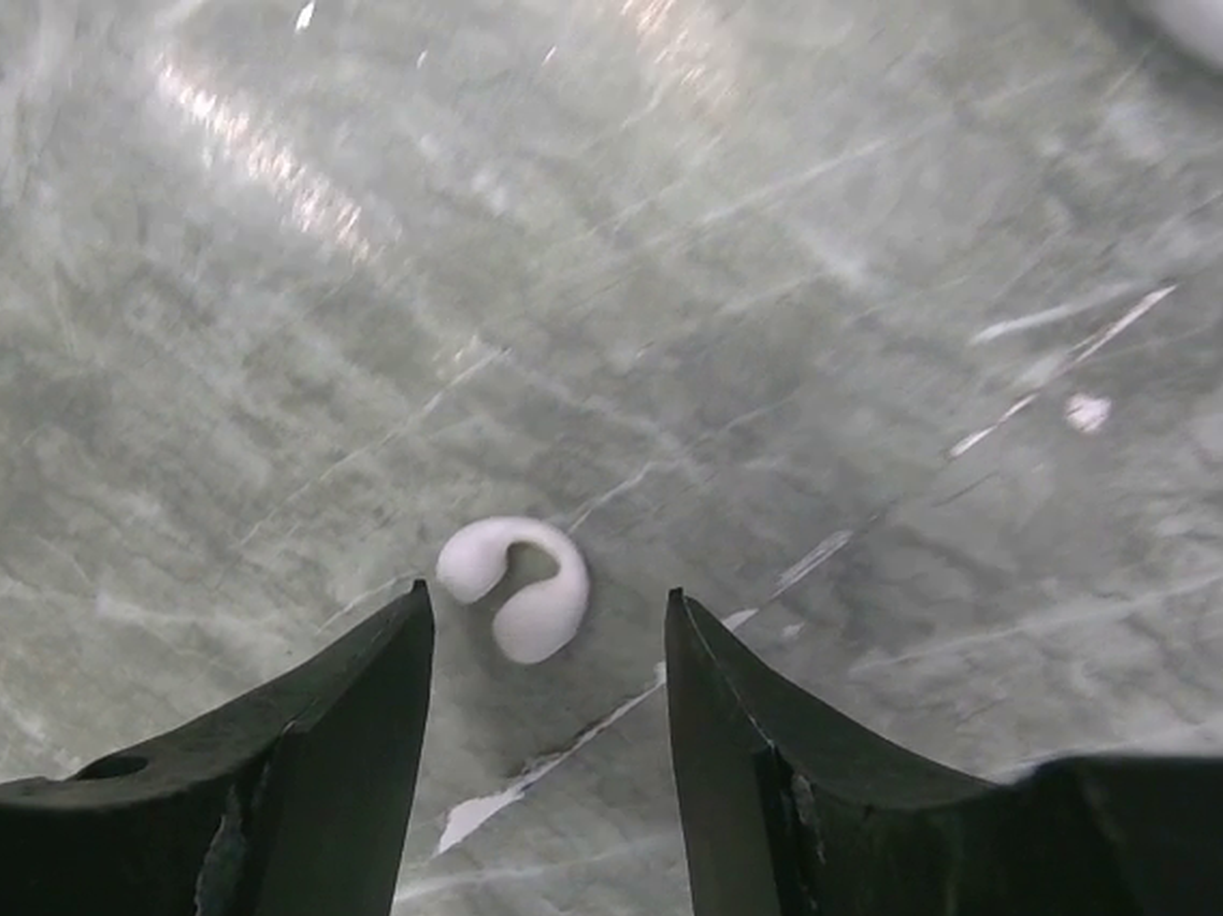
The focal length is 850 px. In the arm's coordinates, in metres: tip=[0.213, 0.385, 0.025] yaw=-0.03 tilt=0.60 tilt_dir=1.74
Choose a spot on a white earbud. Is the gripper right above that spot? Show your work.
White earbud: pixel (538, 622)
Going straight down, the gripper lands at: (554, 592)
Gap right in the image ≈ -0.003 m
Gap up in the image ≈ -0.006 m
Image right, in the arm's axes = (cos(yaw), sin(yaw)) = (cos(-0.03), sin(-0.03)) = (1.000, -0.030)
Image up, in the arm's axes = (-sin(yaw), cos(yaw)) = (0.030, 1.000)
Move = gap right × image right + gap up × image up = -0.003 × (1.000, -0.030) + (-0.006) × (0.030, 1.000) = (-0.003, -0.006) m
Target = tip + move = (0.213, 0.385) + (-0.003, -0.006) = (0.210, 0.379) m
Length of the move = √((-0.003)² + (-0.006)²) = 0.007 m
Lined up (within 0.02 m)? 0.007 < 0.02, so yes
